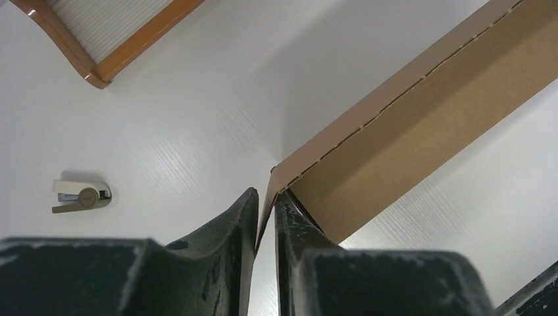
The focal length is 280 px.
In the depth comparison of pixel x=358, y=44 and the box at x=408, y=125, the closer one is the box at x=408, y=125.
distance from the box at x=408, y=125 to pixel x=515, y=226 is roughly 288 mm
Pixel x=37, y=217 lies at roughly 371 mm from the camera.
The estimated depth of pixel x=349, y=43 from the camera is 352 mm.
